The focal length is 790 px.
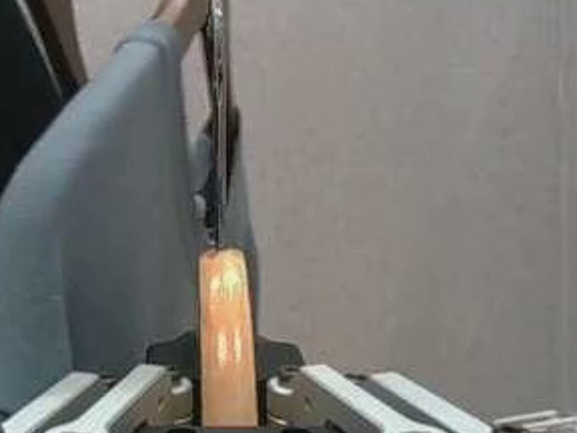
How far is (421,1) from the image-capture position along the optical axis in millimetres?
2099

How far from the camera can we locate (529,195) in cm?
214.9

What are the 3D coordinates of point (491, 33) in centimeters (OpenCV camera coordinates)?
(53.2, -48.8, 214.2)

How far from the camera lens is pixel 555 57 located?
7.144 feet

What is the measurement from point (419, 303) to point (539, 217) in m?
0.422

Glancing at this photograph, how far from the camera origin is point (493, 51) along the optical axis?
2.141 metres

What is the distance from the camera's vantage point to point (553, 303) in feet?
7.026

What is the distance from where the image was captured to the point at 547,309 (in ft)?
7.002

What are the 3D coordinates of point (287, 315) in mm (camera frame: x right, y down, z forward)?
(-6, 233, 1886)

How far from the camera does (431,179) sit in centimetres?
207.9

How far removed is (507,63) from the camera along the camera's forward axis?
2149 mm

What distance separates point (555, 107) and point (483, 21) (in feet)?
0.971

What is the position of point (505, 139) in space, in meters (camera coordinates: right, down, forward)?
(0.561, -0.205, 2.137)

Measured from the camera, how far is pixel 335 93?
6.695ft

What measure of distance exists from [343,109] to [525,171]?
511mm
